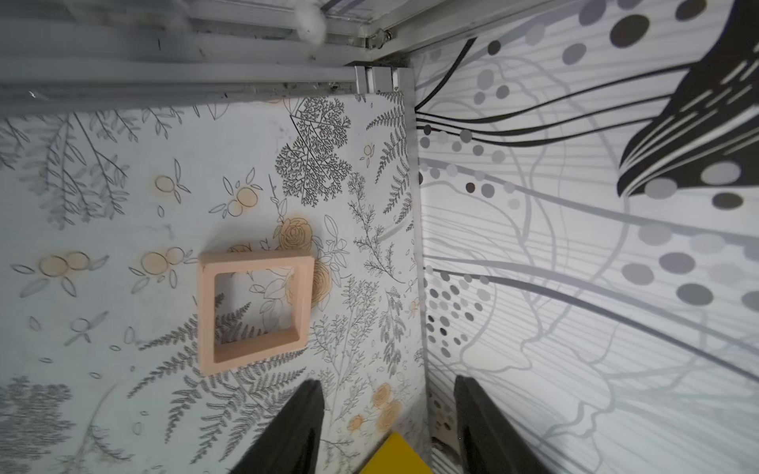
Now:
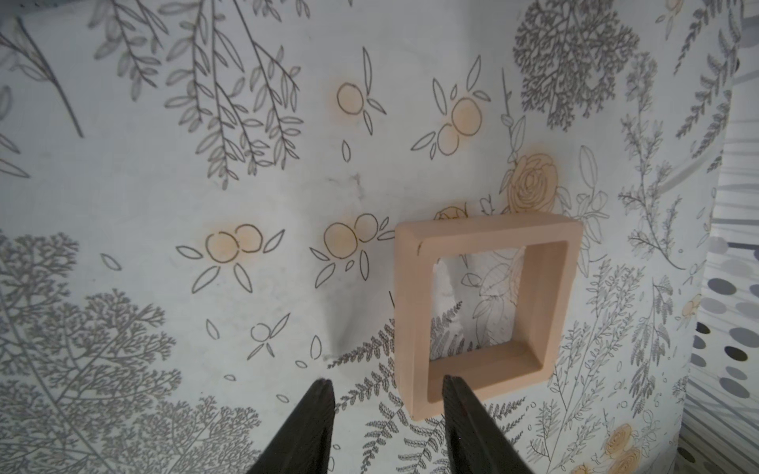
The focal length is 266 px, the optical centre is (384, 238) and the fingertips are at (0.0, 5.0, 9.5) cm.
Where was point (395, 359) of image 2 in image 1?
[198, 342]
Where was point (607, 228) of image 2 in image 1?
[349, 259]
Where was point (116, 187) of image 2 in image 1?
out of view
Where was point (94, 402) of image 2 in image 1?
out of view
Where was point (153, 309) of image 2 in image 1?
out of view
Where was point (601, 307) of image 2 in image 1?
[353, 305]
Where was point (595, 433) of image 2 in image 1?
[364, 391]
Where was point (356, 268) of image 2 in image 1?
[166, 281]
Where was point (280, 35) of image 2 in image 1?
[115, 149]
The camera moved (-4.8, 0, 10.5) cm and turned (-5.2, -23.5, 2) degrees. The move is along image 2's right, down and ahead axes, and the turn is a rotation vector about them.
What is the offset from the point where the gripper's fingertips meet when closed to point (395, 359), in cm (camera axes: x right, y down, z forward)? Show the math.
Same point in image 1: (198, 342)
Lens distortion: small, but non-square pixels can throw off triangulation
Depth ≈ 11.8 cm
Right of the camera ≈ 0.5 cm
Down from the camera ≈ 5.1 cm
Offset = (right, down, depth) - fingertips = (0.5, 5.1, 11.8) - (0.0, 5.0, 9.5) = (0.5, 0.1, 2.3) cm
If I closed now, would that point be between the fingertips? no
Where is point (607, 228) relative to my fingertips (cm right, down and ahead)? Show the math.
Same point in image 1: (349, 259)
Lens distortion: small
Corrected for the turn = (349, 259) rotated by (5.2, 23.5, -2) degrees = (461, 234)
Shift in x = 461 - 607 = -146 px
Pixels from centre = 461 - 384 = 77 px
Depth = (focal length × move right - pixels from centre × move ahead) / shift = (266 × (-4.8) - 77 × 10.5) / (-146) = (-1276.8 - 808.5) / (-146) = -2085.3 / (-146) = 14.3 cm
Right of the camera = (x - centre x) × depth / focal length = (607 - 384) × 14.3 / 266 = 12.0 cm
Down from the camera = (y - centre y) × depth / focal length = (228 - 238) × 14.3 / 266 = -0.5 cm
Offset = (right, down, depth) - fingertips = (12.0, -0.5, 14.3) - (0.0, 5.0, 9.5) = (12.0, -5.5, 4.8) cm
If I closed now, would that point be between the fingertips? no
